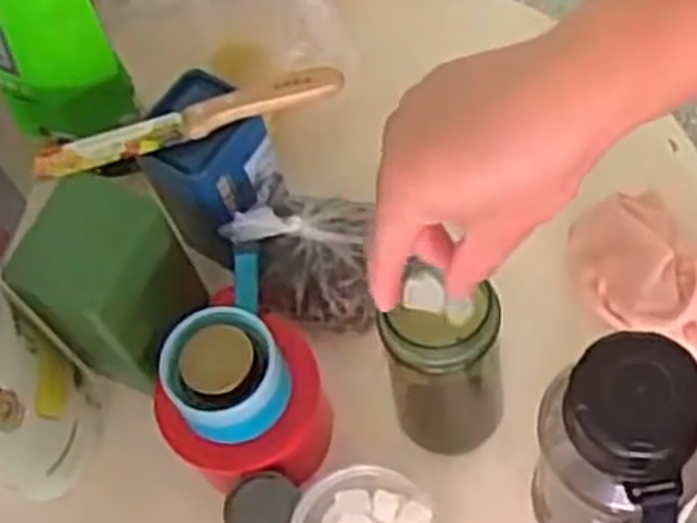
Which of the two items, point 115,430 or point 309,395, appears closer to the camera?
point 309,395

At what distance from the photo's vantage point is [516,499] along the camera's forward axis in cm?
61.5

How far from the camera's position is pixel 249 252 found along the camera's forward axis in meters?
0.647

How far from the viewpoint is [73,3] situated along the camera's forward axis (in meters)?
0.610

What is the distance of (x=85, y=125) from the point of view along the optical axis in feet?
2.378

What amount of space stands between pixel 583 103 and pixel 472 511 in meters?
0.323

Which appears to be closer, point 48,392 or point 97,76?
point 48,392

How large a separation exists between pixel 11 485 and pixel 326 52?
0.388m

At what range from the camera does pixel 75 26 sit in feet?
2.057

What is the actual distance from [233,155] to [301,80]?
67 millimetres

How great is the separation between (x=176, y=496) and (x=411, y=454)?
0.164m

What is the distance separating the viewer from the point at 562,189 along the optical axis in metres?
0.401

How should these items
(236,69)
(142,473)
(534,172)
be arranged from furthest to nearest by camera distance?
(236,69)
(142,473)
(534,172)

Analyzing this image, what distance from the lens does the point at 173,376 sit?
0.563m

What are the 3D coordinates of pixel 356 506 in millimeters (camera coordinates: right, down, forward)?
(5, 141, 562)

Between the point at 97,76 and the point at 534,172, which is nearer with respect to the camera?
the point at 534,172

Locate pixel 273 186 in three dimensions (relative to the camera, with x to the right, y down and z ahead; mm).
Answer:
(-54, -54, 702)

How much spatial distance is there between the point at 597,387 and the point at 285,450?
217 millimetres

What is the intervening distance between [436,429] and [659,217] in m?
0.213

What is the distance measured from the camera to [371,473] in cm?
53.2

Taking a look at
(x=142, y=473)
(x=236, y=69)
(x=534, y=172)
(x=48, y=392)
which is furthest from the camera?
(x=236, y=69)

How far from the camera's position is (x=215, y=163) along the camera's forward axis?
0.646 metres

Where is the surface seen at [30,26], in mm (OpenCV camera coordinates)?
(-202, -150, 628)
